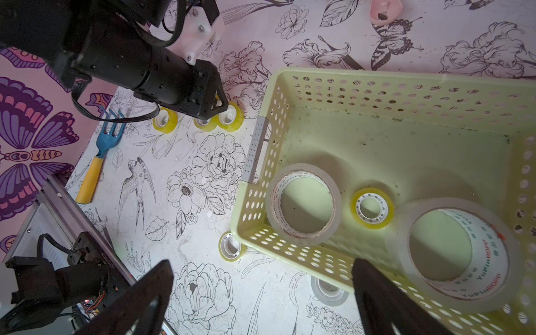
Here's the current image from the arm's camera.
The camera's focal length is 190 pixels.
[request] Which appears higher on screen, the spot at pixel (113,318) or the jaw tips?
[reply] The jaw tips.
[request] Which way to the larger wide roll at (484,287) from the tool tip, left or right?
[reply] Right.
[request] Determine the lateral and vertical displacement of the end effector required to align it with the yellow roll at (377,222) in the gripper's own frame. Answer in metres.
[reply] 0.140 metres to the right, then 0.077 metres down.
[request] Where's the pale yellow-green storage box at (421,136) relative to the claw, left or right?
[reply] Right.
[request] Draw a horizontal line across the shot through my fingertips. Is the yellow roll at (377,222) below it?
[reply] No.
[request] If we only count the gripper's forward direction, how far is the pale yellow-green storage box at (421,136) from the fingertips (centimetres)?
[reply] 17.8 centimetres.
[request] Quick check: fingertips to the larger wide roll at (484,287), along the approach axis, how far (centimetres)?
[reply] 5.3 centimetres.
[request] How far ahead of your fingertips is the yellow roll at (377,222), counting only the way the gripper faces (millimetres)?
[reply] 118 millimetres.
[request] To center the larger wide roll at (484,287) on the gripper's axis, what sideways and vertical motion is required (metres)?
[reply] 0.214 metres to the right, then 0.094 metres down.
